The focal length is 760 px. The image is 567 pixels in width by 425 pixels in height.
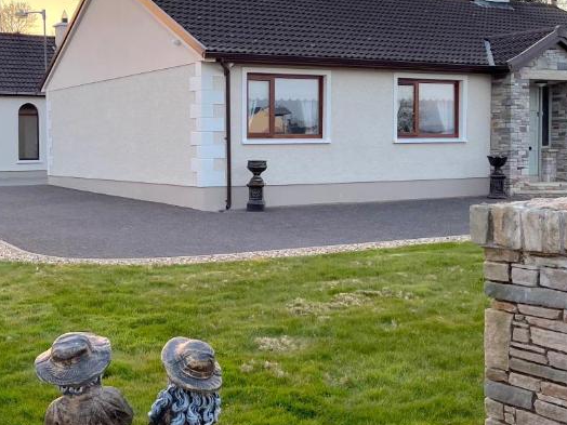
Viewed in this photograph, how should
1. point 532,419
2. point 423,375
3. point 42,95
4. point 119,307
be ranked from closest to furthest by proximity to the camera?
point 532,419 → point 423,375 → point 119,307 → point 42,95

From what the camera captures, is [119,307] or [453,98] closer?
[119,307]

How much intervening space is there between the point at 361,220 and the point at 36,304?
7.72m

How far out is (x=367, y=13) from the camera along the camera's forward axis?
18805 mm

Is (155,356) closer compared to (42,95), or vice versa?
(155,356)

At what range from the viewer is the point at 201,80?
14.4 meters

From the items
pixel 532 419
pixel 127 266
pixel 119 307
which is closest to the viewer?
pixel 532 419

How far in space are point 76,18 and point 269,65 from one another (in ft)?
24.3

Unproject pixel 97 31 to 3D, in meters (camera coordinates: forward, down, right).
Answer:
(18.78, -4.60, -4.71)

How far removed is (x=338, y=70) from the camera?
1604 cm

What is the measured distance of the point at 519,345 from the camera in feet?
13.4

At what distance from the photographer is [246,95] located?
15.0 m

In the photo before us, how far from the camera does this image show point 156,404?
11.4 feet

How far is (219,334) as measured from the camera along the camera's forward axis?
5.83m

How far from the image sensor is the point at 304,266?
8543 mm

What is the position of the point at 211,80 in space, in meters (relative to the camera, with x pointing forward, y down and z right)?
(14.50, -2.55, -1.39)

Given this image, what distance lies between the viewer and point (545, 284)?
154 inches

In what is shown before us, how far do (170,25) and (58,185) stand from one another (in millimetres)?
7887

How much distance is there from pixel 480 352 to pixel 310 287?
2.15 metres

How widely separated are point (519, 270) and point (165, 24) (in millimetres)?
12714

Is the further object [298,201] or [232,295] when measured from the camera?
[298,201]

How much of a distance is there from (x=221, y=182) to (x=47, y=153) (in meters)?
11.0

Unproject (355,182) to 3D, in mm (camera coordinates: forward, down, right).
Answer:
(16469, -659, 1507)
